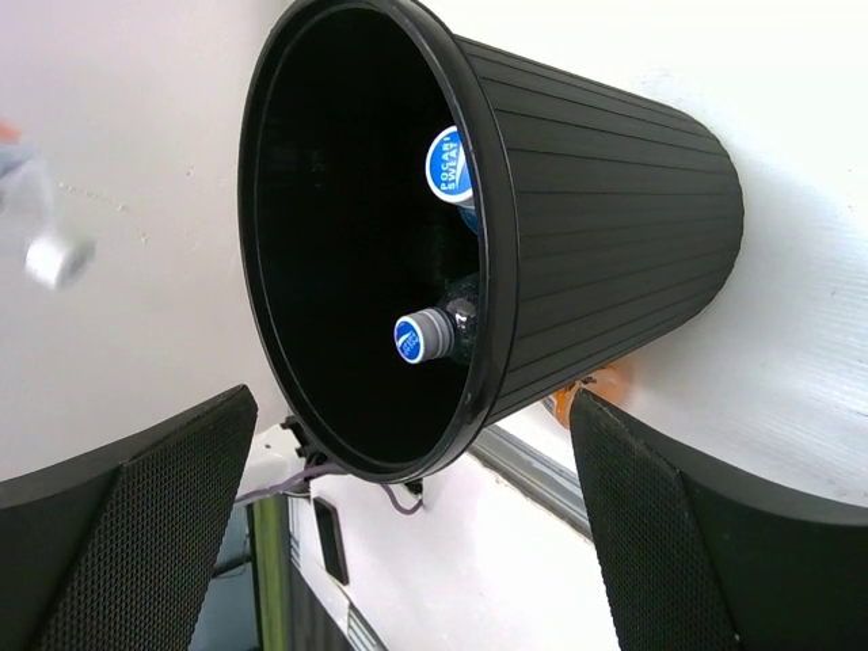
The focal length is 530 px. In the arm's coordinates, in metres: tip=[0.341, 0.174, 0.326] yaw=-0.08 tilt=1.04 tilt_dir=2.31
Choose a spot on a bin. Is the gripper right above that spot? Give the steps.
Bin: pixel (606, 195)
Going straight down, the gripper lands at: (805, 285)
Gap right in the picture ≈ -0.031 m
Gap up in the picture ≈ 0.054 m
Picture right, in the arm's axes = (cos(yaw), sin(yaw)) = (cos(-0.08), sin(-0.08)) = (0.997, -0.080)
Picture up, in the arm's axes = (-sin(yaw), cos(yaw)) = (0.080, 0.997)
Move = gap right × picture right + gap up × picture up = -0.031 × (0.997, -0.080) + 0.054 × (0.080, 0.997) = (-0.027, 0.056) m
New position = tip + move = (0.341, 0.174) + (-0.027, 0.056) = (0.314, 0.230) m
Length of the move = √((-0.027)² + 0.056²) = 0.062 m
Lined up (within 0.02 m)? 0.062 ≥ 0.02, so no
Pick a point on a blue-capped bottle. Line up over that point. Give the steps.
Blue-capped bottle: pixel (431, 332)
Going straight down, the gripper lands at: (805, 285)
Gap right in the picture ≈ -0.141 m
Gap up in the picture ≈ -0.031 m
Picture right, in the arm's axes = (cos(yaw), sin(yaw)) = (cos(-0.08), sin(-0.08)) = (0.997, -0.080)
Picture up, in the arm's axes = (-sin(yaw), cos(yaw)) = (0.080, 0.997)
Move = gap right × picture right + gap up × picture up = -0.141 × (0.997, -0.080) + (-0.031) × (0.080, 0.997) = (-0.143, -0.020) m
New position = tip + move = (0.341, 0.174) + (-0.143, -0.020) = (0.198, 0.154) m
Length of the move = √((-0.143)² + (-0.020)²) = 0.144 m
Already lined up (within 0.02 m)? 0.144 ≥ 0.02, so no
